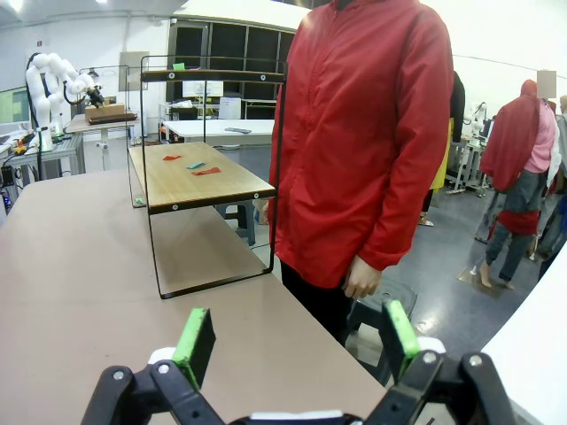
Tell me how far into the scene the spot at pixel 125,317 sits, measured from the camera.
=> 42.9cm
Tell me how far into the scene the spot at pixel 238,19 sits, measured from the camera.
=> 555.8cm
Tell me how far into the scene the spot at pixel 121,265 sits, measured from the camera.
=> 55.1cm
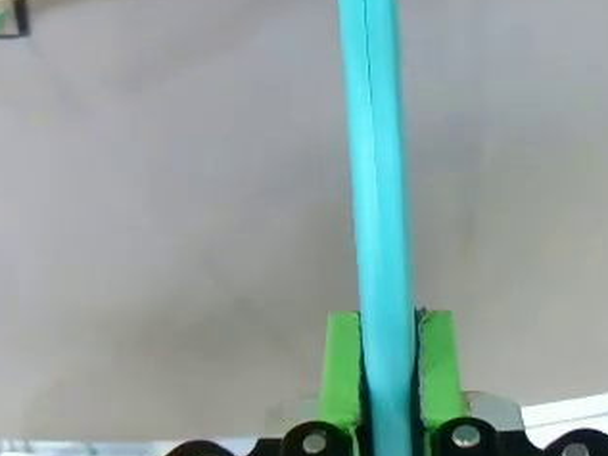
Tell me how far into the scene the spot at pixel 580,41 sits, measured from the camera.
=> 48.1cm
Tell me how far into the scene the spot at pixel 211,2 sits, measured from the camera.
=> 53.2cm
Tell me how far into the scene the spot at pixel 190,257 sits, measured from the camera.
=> 59.2cm
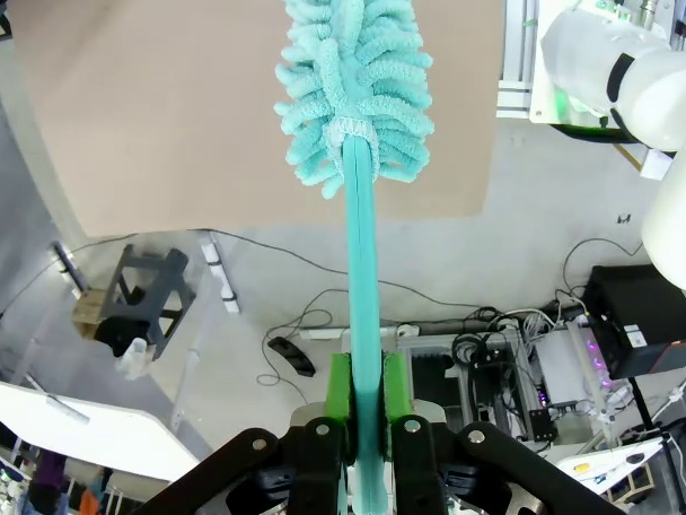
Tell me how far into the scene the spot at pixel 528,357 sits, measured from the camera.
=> 187.6cm
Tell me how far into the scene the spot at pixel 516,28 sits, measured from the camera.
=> 47.1cm
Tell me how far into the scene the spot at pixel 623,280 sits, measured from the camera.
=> 159.3cm
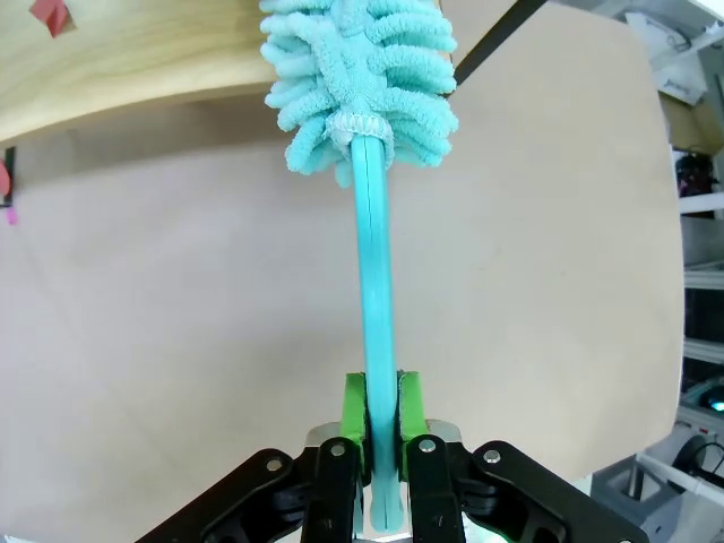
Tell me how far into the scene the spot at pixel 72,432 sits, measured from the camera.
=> 32.0cm
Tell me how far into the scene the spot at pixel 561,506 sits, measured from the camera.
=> 7.9cm
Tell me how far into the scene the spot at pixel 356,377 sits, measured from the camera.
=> 13.2cm
